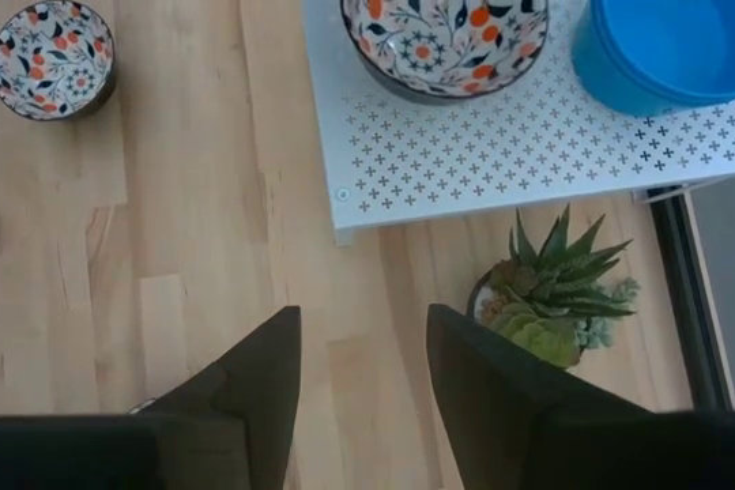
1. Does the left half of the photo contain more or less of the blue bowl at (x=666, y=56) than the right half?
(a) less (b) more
a
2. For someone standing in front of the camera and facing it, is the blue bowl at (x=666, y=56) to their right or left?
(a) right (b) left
b
